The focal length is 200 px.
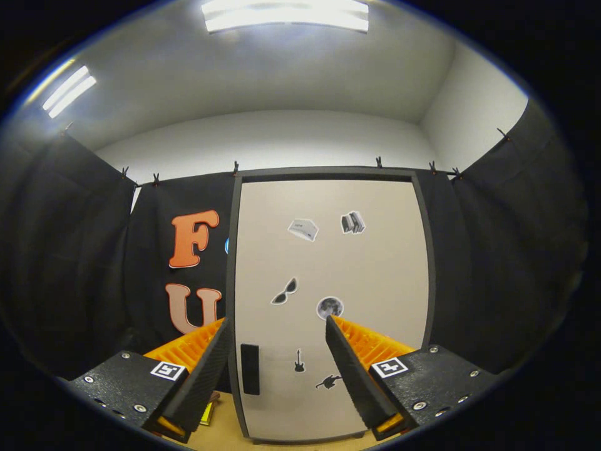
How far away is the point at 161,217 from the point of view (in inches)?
32.38

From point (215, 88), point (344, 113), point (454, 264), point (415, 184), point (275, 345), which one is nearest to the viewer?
point (275, 345)

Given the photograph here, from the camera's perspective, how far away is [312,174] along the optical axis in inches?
15.38

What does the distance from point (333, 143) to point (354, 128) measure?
329 mm

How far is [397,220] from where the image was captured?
368 mm

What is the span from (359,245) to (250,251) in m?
0.19

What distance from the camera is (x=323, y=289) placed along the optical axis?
0.32 metres

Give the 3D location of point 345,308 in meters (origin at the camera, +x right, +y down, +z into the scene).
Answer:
(0.079, 0.157, 0.311)

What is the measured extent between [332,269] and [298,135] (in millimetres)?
1376

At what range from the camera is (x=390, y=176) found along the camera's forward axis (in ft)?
1.29

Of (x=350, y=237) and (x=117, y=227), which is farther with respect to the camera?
(x=117, y=227)

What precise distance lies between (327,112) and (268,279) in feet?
5.88

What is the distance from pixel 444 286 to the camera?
2.490 feet

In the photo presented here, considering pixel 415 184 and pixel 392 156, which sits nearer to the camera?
pixel 415 184

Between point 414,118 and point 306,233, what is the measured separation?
205.6 cm

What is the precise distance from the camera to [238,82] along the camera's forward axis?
117.7 cm

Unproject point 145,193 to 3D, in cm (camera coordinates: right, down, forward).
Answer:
(-83.8, -21.2, 87.8)

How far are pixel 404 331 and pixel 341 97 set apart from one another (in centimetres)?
184.7

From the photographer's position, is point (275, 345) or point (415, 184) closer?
point (275, 345)

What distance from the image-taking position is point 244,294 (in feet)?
1.04

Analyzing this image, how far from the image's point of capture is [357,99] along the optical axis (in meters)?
1.42

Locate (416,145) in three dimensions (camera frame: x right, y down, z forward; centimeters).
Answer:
(102.9, -81.1, 146.4)

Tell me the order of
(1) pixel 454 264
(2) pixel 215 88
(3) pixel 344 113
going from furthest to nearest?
(3) pixel 344 113 > (2) pixel 215 88 > (1) pixel 454 264
